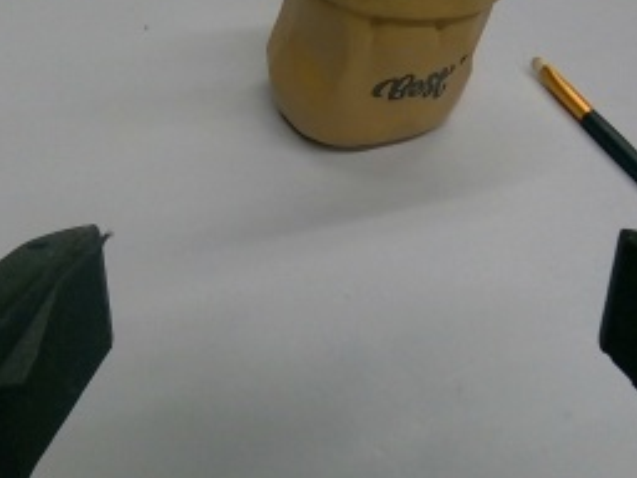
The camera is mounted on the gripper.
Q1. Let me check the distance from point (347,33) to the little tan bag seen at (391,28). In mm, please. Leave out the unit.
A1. 15

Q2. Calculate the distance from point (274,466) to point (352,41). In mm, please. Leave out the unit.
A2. 133

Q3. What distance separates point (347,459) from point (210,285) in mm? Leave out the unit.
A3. 67

